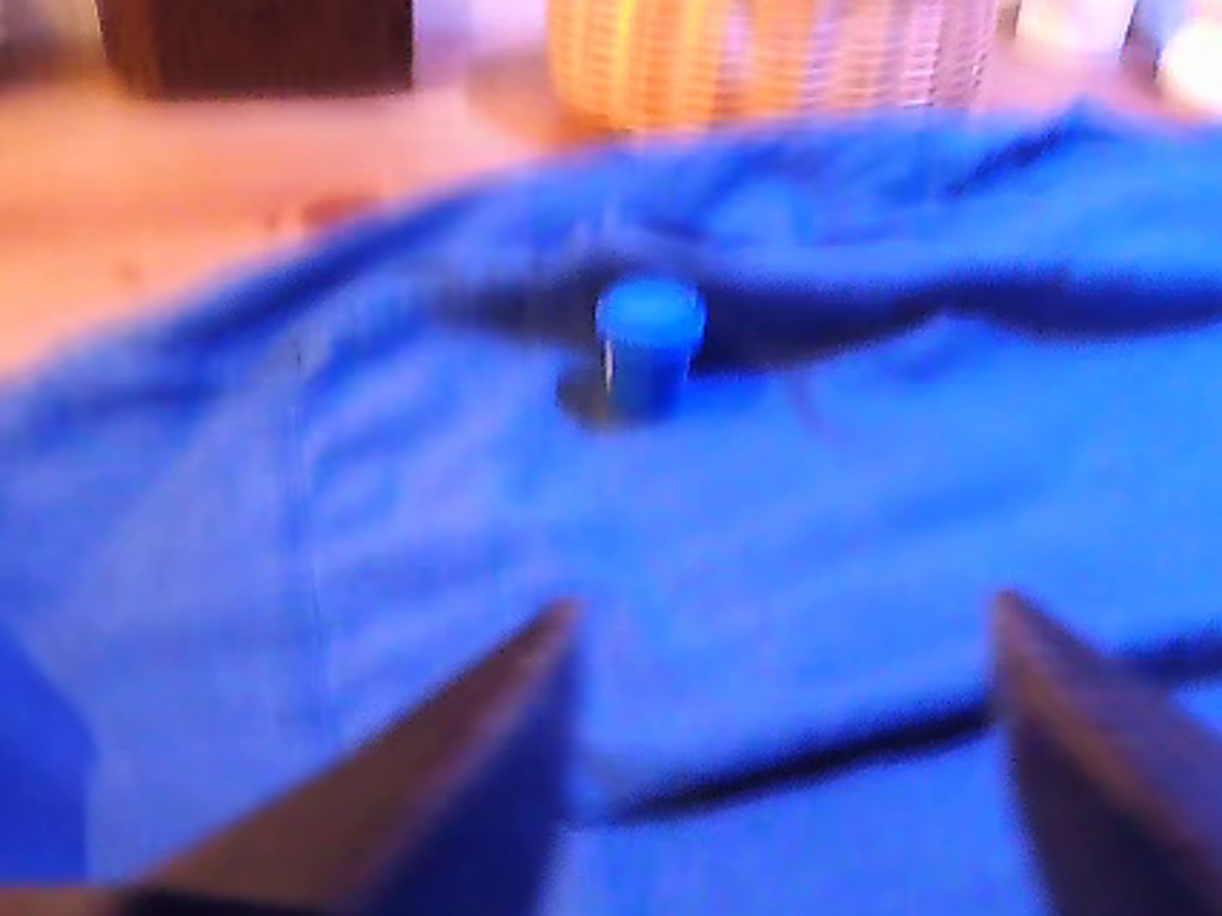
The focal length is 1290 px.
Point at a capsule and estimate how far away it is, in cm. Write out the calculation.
Pixel: (645, 342)
Edges: (651, 276), (651, 419)
Size in pixels = 419 - 276 = 143 px
True size ~ 4.9 cm
Distance = focal length * true size / size in pixels = 1290 * 4.9 / 143 = 44.2 cm
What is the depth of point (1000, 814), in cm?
31.5
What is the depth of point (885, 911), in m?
0.290
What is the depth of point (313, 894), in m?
0.076
